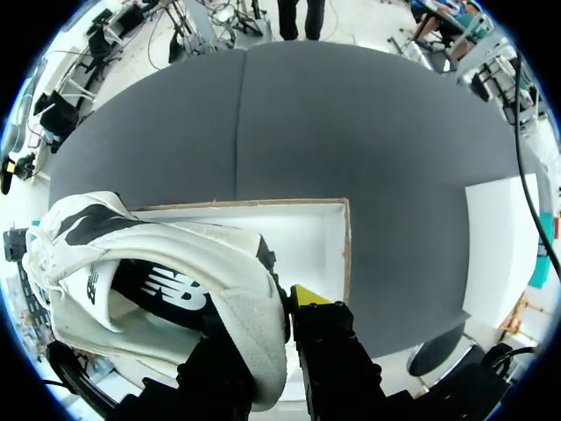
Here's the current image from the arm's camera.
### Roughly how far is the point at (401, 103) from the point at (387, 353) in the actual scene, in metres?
Roughly 0.516 metres

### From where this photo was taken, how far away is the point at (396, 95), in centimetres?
Roughly 26.1 centimetres

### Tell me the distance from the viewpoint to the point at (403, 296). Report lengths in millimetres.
Roughly 260 millimetres

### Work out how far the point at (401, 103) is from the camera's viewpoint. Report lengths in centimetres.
Roughly 26.1 centimetres

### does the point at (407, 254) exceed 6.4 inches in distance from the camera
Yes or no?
Yes

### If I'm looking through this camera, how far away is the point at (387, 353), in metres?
Roughly 0.261 metres

